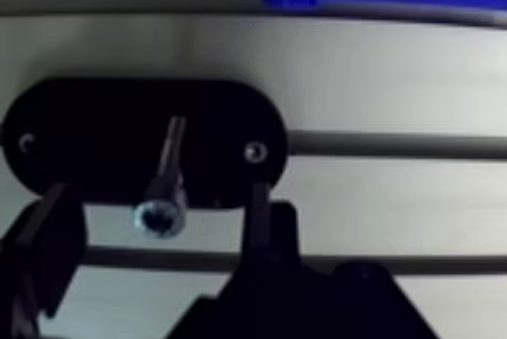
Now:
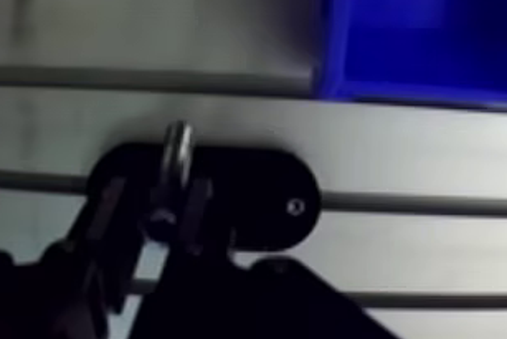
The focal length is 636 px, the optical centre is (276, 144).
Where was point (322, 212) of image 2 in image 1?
[289, 158]
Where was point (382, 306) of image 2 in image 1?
hidden
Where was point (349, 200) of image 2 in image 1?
[321, 142]
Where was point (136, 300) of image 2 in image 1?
[71, 269]
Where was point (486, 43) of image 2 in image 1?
out of view
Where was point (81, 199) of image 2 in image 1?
out of view
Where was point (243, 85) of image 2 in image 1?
[183, 1]
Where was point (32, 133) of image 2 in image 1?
out of view
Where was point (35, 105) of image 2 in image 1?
out of view
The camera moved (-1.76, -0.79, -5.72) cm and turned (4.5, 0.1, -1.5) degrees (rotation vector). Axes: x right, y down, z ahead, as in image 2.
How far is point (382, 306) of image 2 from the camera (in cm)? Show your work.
Same point in image 1: hidden, so can't triangulate
Estimated depth ≈ 30.3 cm
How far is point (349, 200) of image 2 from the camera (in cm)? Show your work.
Same point in image 1: (321, 142)
Lens distortion: small
Corrected for the turn = (321, 142) rotated by (-4.5, -0.1, 1.5) degrees = (319, 193)
Disparity in x = 319 − 349 = -30 px
Pixels from centre = 319 − 276 = 43 px
Depth = (focal length × move right − pixels from centre × move ahead) / disparity = (636 × (-1.76) − 43 × (-5.72)) / (-30) = (-1119.36 − (-245.96)) / (-30) = -873.4 / (-30) = 29.1 cm
